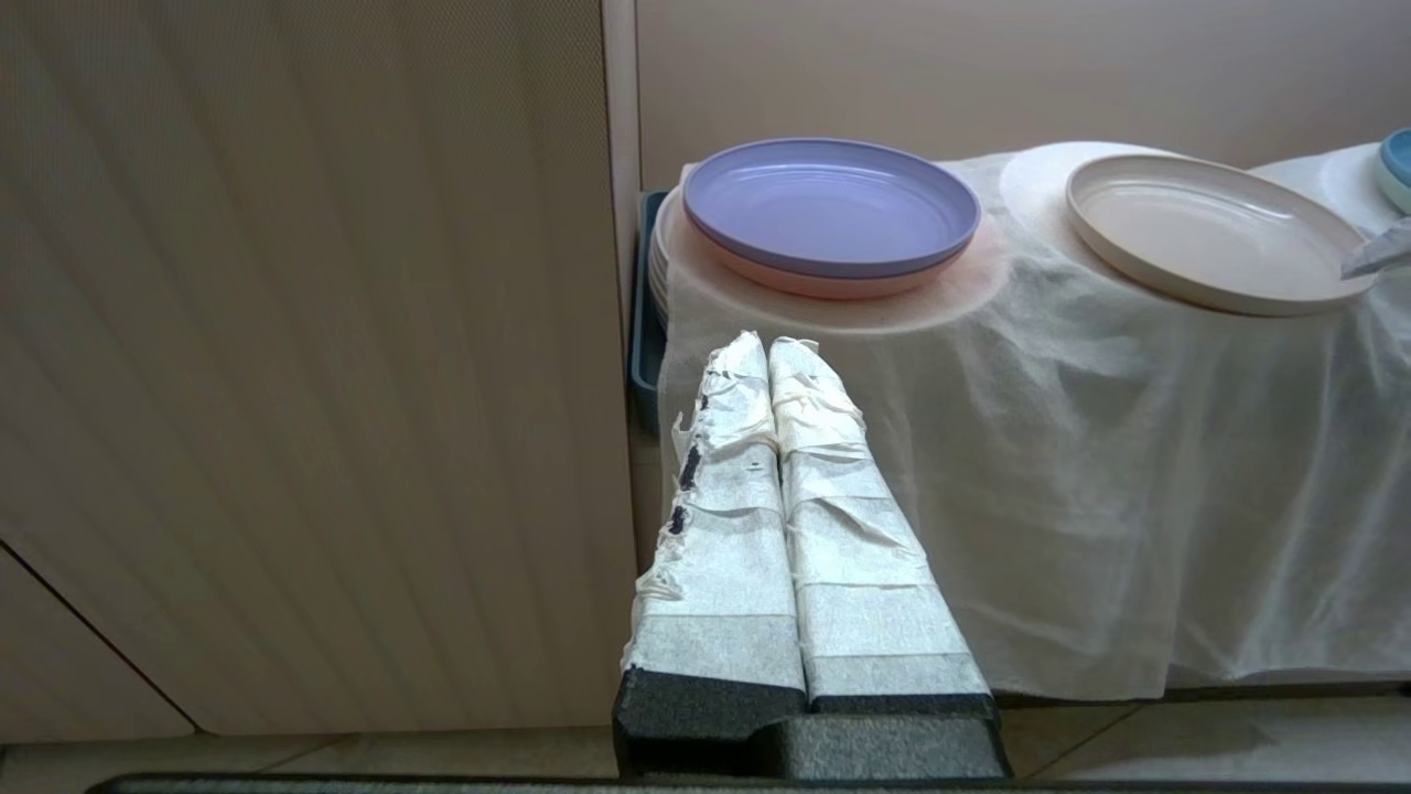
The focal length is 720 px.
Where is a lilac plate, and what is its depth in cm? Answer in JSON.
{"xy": [830, 207], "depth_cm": 50.3}
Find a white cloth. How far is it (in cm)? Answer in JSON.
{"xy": [1143, 448], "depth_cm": 44.7}
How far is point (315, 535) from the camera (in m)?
0.447
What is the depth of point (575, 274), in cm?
32.7
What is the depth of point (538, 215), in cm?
30.7
